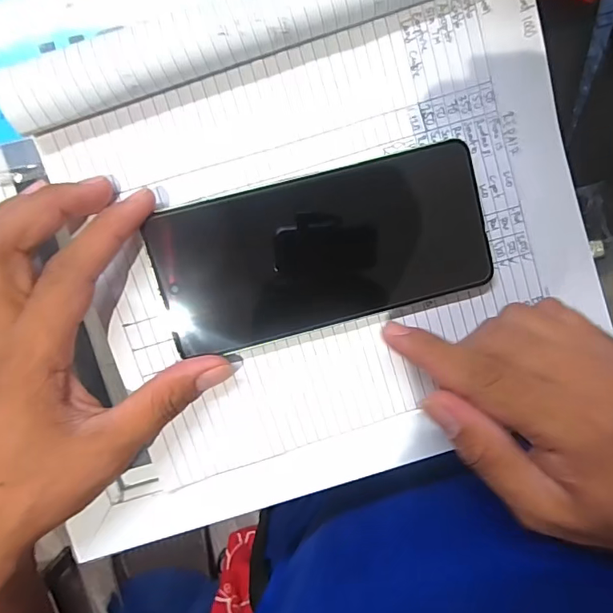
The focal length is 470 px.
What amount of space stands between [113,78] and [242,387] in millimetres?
155

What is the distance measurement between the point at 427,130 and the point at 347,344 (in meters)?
0.12

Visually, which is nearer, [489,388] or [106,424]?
[489,388]

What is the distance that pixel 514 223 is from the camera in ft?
0.78

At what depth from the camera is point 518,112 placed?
9.07 inches

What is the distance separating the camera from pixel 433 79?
0.23 meters

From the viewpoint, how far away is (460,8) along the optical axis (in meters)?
0.23

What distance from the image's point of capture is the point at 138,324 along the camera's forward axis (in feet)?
0.80

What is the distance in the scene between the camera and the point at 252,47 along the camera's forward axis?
218 millimetres

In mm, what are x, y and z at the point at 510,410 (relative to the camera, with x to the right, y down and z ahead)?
(84, 42, 182)

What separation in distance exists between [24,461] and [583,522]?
0.756 ft

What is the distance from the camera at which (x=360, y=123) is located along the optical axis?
234 mm

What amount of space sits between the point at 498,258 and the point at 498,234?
0.041 feet

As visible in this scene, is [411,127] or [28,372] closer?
[28,372]

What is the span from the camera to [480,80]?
0.23m

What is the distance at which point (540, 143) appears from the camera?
0.760 ft

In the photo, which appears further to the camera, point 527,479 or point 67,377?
point 67,377

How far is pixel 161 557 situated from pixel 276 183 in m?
1.34

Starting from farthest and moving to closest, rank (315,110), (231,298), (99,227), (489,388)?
(231,298) → (315,110) → (99,227) → (489,388)

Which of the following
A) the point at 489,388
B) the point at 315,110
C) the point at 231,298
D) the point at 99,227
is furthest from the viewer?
the point at 231,298

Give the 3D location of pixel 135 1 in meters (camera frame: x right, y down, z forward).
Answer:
(-0.083, -0.151, 0.243)

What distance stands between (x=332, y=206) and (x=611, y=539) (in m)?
0.37

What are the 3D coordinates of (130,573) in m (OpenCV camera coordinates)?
(-0.462, 0.715, 1.283)
